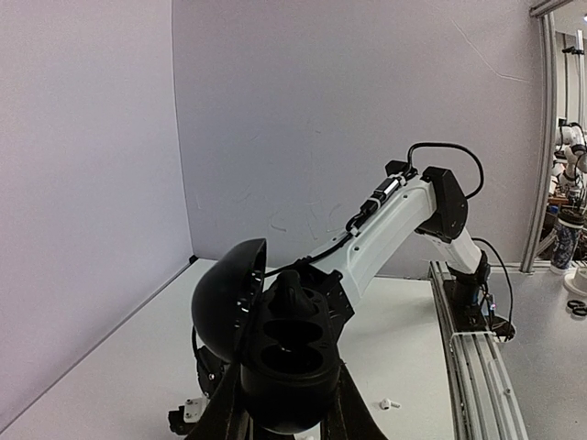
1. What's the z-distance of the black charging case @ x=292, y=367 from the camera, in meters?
Around 0.07m
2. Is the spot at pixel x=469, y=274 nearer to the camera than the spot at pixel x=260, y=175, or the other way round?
The spot at pixel x=469, y=274
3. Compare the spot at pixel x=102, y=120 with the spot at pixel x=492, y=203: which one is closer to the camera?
The spot at pixel x=102, y=120
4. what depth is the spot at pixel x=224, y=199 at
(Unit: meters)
Around 0.93m
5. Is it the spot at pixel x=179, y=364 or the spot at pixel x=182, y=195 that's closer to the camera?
The spot at pixel x=179, y=364
